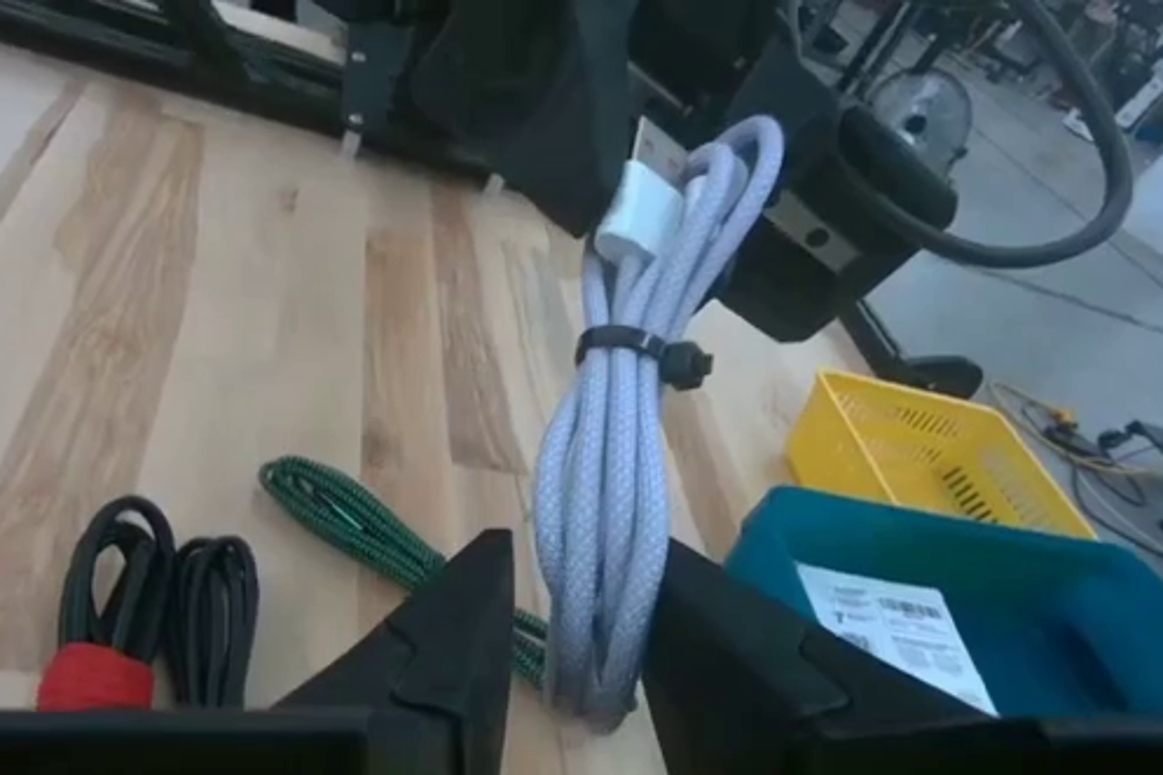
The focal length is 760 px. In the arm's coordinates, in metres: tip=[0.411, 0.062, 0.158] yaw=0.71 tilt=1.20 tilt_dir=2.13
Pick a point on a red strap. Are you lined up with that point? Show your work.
Red strap: at (94, 677)
Where the gripper would land if lowered straight down: (573, 556)
Offset right in the image ≈ -0.076 m
Offset up in the image ≈ 0.039 m (as if seen from straight overhead; perspective puts the point's pixel below the landing spot)
Image right, in the arm's axes = (cos(yaw), sin(yaw)) = (cos(0.71), sin(0.71)) = (0.758, 0.652)
Image up, in the arm's axes = (-sin(yaw), cos(yaw)) = (-0.652, 0.758)
Move = offset right · image right + offset up · image up = -0.076 · (0.758, 0.652) + 0.039 · (-0.652, 0.758) = (-0.083, -0.020) m
Goal = tip + move = (0.411, 0.062) + (-0.083, -0.020) = (0.328, 0.042) m
Distance to move = √((-0.083)² + (-0.020)²) = 0.085 m
Lined up (within 0.02 m)? 0.085 ≥ 0.02, so no
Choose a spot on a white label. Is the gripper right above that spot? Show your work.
White label: at (885, 616)
Where the gripper would land if lowered straight down: (573, 556)
Offset right in the image ≈ 0.229 m
Offset up in the image ≈ 0.122 m (as if seen from straight overhead; perspective puts the point's pixel below the landing spot)
Image right, in the arm's axes = (cos(yaw), sin(yaw)) = (cos(0.71), sin(0.71)) = (0.758, 0.652)
Image up, in the arm's axes = (-sin(yaw), cos(yaw)) = (-0.652, 0.758)
Move = offset right · image right + offset up · image up = 0.229 · (0.758, 0.652) + 0.122 · (-0.652, 0.758) = (0.094, 0.242) m
Goal = tip + move = (0.411, 0.062) + (0.094, 0.242) = (0.505, 0.304) m
Distance to move = √(0.094² + 0.242²) = 0.260 m
Lined up (within 0.02 m)? 0.260 ≥ 0.02, so no
